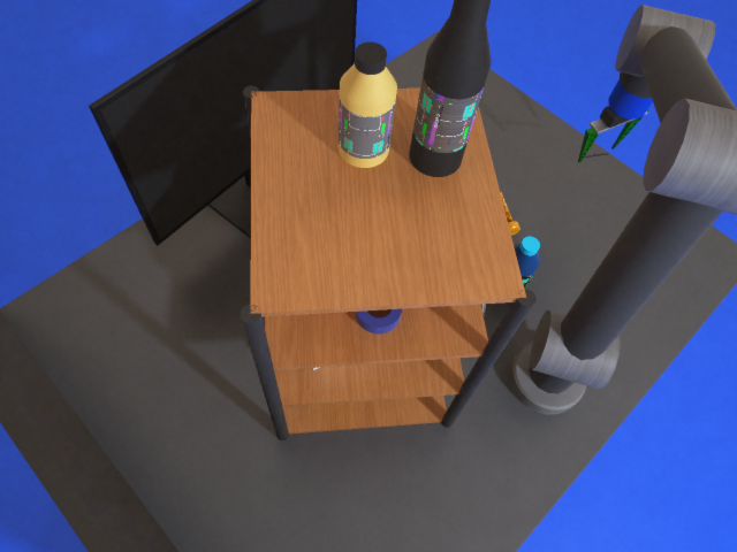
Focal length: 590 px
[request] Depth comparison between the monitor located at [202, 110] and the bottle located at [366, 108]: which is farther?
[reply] the monitor
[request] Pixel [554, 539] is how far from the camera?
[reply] 1471 millimetres
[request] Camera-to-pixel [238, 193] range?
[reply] 1164 millimetres
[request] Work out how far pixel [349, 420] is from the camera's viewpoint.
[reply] 957 millimetres
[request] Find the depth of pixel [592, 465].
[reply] 1567 millimetres
